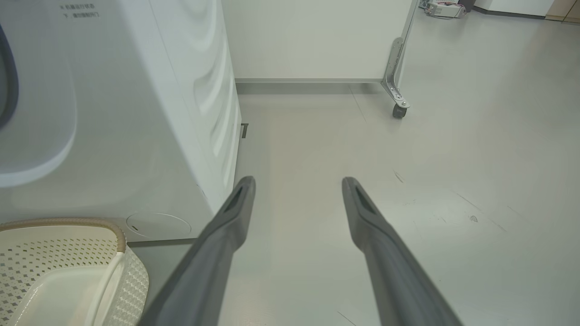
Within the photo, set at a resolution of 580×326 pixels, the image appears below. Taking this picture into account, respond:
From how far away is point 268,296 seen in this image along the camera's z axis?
0.39 metres

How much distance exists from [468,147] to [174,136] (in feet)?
2.74

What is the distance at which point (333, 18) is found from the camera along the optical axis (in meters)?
0.70

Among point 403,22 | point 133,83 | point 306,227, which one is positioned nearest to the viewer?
point 133,83

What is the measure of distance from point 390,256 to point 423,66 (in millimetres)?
1348

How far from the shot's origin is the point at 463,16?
1995mm

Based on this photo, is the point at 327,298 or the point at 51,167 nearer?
the point at 51,167

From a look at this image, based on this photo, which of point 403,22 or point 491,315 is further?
point 403,22

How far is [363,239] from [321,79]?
0.86m

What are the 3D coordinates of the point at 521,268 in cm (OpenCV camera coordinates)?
(47.8, 22.1, 43.1)

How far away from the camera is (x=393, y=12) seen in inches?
27.19

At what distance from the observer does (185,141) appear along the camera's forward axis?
0.900 feet

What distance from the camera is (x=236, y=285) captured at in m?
0.41

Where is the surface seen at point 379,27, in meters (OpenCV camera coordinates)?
(0.297, -0.440, 0.725)

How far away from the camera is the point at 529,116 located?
840mm

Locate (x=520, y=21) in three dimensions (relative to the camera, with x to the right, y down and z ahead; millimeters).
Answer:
(2236, -1346, 2002)

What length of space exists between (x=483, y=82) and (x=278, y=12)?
1021 mm

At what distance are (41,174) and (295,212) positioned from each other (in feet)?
1.42

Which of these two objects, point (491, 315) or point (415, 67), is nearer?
point (491, 315)

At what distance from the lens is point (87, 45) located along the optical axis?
0.585 feet

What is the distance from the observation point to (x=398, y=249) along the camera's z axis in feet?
0.23

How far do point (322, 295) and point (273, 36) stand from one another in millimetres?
741

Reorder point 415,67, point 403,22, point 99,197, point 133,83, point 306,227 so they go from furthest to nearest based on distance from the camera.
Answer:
point 415,67, point 403,22, point 306,227, point 99,197, point 133,83
